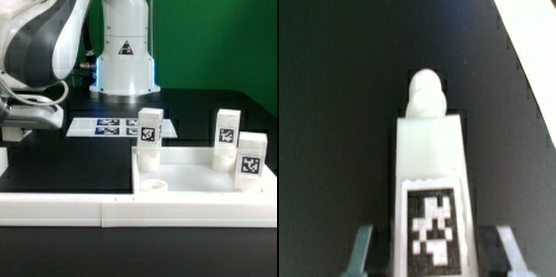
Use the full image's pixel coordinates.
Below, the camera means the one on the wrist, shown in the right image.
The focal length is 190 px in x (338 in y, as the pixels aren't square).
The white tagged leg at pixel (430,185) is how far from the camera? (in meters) Approximately 0.073 m
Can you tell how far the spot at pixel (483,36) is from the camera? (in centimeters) Approximately 16.6 cm
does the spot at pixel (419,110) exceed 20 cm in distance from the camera No
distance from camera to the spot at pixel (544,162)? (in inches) Approximately 4.8 in
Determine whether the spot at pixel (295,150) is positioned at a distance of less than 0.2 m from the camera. Yes
